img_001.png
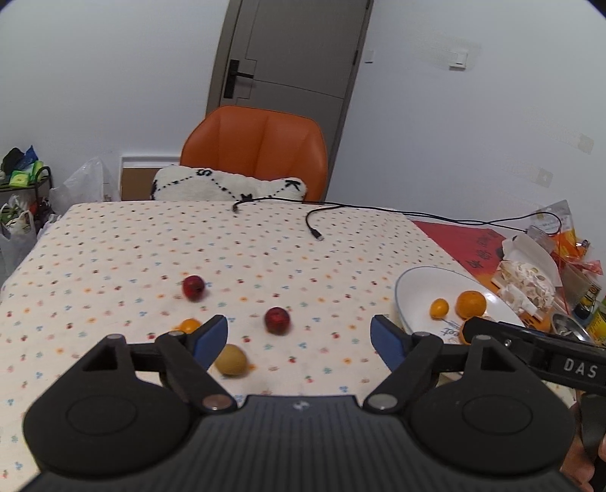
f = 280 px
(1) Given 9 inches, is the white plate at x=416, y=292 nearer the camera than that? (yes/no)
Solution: No
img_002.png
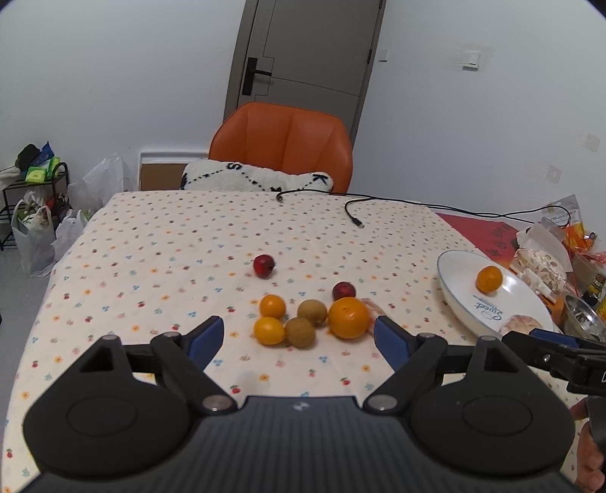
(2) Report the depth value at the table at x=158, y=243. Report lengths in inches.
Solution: 12.9 inches
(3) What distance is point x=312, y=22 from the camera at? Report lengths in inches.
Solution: 50.3 inches
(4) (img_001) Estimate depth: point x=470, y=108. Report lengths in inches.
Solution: 34.2 inches
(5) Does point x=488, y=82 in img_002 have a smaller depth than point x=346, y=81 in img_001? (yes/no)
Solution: Yes
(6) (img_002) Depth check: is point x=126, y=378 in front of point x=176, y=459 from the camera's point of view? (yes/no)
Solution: No
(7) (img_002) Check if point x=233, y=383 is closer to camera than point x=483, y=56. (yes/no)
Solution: Yes
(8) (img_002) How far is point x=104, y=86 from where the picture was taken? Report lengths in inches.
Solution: 43.4 inches
